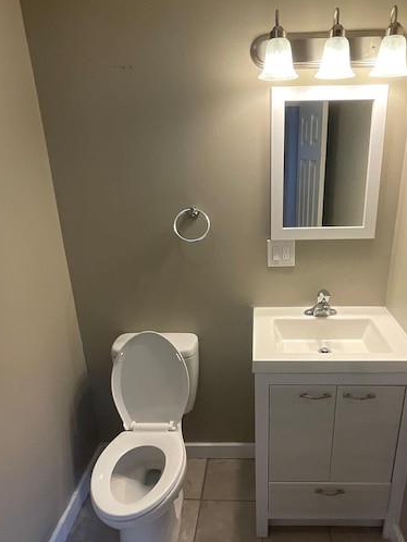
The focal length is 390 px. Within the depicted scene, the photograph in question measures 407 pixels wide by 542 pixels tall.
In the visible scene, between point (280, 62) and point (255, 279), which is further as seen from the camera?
point (255, 279)

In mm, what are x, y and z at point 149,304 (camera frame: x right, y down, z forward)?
(-242, 163, 1887)

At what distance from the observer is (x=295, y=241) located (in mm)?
1678

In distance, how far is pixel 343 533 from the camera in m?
1.61

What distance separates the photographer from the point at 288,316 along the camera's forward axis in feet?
5.72

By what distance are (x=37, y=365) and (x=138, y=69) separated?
121cm

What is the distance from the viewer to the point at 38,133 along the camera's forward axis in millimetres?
1652

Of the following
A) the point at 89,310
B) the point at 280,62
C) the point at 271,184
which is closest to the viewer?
the point at 280,62

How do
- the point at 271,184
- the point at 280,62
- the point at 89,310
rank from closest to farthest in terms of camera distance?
the point at 280,62 → the point at 271,184 → the point at 89,310

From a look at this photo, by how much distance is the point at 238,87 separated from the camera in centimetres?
153

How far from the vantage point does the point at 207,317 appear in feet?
6.13

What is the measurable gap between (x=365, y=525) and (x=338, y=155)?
1589 millimetres

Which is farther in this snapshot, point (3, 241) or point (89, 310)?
point (89, 310)

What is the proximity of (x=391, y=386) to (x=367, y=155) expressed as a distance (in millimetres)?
901

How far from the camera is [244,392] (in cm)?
198

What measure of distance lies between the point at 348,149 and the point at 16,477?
1734 millimetres

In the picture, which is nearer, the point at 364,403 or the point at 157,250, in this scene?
the point at 364,403

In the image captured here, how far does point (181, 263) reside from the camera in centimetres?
180

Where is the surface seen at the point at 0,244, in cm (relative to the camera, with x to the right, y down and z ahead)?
(-67, -8, 141)

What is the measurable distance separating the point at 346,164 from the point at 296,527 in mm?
1576

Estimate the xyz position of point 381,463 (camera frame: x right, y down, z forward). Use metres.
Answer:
(0.71, 0.76, 1.46)

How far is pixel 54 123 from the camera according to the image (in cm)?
167

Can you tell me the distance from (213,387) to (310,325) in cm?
62
